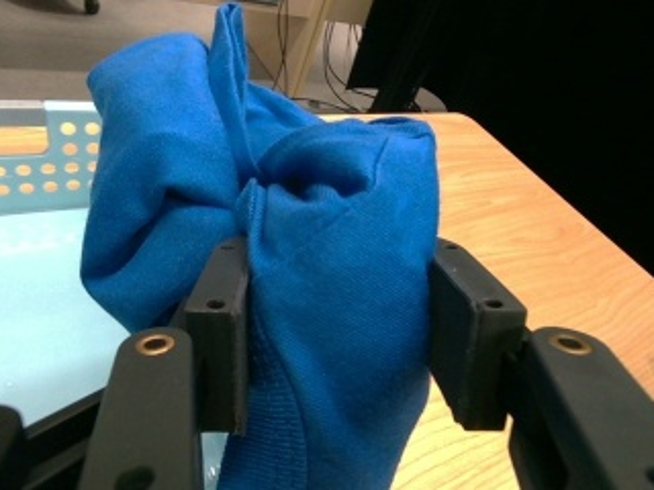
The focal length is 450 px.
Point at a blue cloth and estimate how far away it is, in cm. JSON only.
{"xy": [225, 166], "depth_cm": 9.9}
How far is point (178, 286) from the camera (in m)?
0.10
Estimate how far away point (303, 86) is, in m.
1.78
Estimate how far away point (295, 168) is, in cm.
9.4
